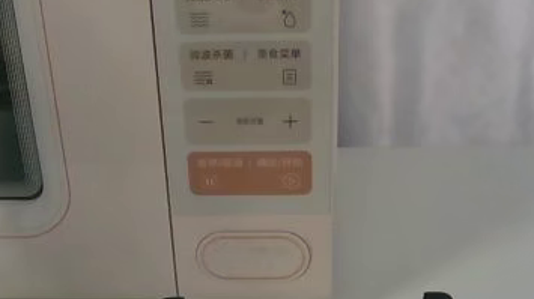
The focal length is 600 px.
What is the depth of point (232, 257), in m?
0.297
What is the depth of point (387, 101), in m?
0.599
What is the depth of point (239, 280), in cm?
30.2
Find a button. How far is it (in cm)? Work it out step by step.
Location: (227, 254)
Edge pixels: (197, 256), (309, 256)
Apparent size = 309 - 197 = 112 px
True size ≈ 5.6 cm
Depth = focal length × true size / apparent size = 600 × 5.6 / 112 = 30.0 cm
